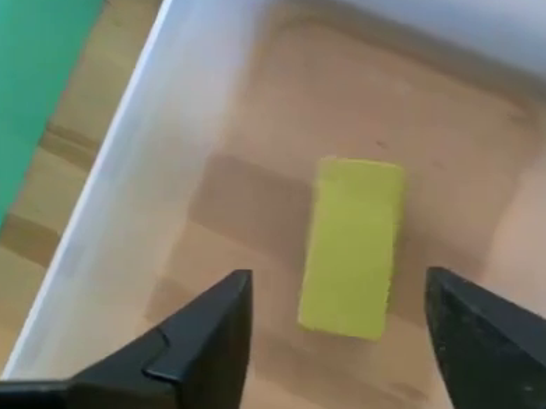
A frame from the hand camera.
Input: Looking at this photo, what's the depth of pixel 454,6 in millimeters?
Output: 146mm
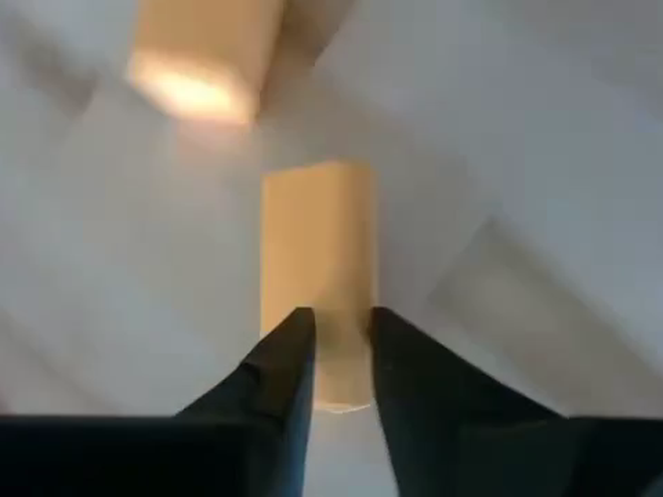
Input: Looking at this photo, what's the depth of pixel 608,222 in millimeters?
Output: 127mm
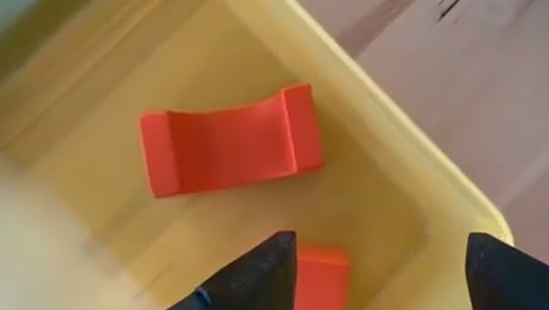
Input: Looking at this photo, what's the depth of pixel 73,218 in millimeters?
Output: 206mm
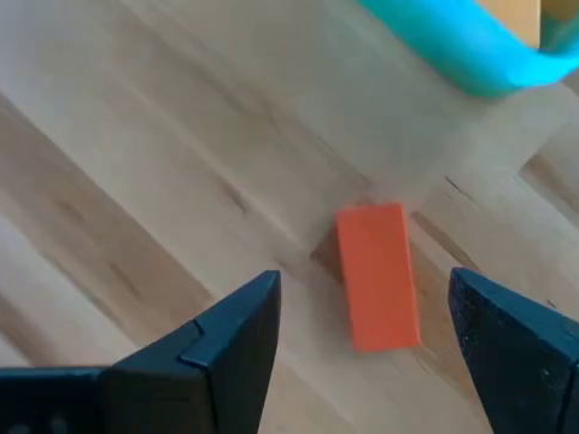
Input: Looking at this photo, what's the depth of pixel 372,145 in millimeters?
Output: 177mm
